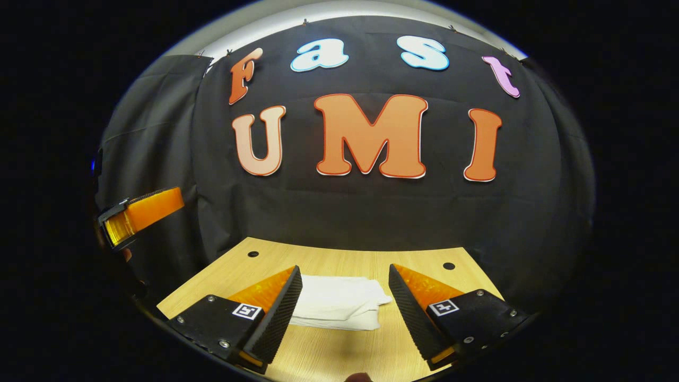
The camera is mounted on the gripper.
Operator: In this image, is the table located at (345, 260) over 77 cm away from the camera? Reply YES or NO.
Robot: NO.
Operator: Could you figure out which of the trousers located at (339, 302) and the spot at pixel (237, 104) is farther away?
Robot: spot at pixel (237, 104)
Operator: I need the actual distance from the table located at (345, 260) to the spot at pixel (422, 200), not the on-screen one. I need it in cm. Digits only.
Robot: 38.0
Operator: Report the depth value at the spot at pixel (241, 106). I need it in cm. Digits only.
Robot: 48.1
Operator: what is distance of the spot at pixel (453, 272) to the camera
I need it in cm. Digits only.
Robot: 46.0
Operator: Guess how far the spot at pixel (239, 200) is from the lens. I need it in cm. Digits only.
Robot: 65.7
